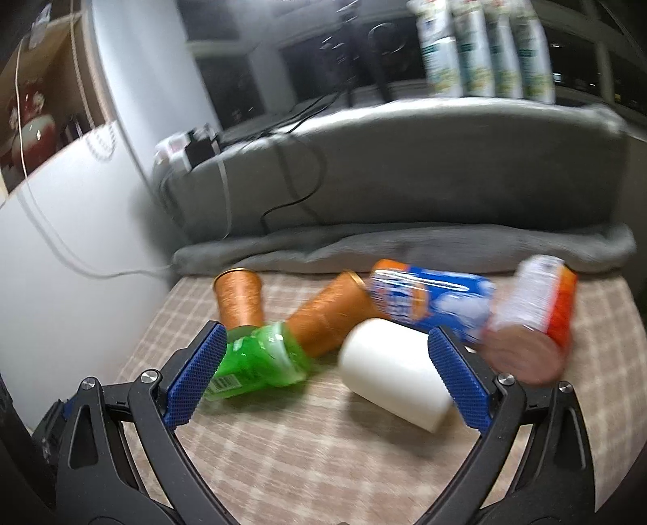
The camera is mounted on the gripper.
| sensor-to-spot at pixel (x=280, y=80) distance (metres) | 0.87 |
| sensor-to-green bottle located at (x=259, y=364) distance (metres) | 0.21 |
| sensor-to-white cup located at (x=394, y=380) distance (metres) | 0.16 |
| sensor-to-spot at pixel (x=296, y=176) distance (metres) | 0.32 |
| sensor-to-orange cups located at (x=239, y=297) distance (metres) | 0.29 |
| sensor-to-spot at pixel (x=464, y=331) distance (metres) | 0.19 |
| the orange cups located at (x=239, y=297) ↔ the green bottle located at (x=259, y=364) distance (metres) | 0.10 |
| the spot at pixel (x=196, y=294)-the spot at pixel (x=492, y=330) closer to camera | spot at pixel (x=492, y=330) |
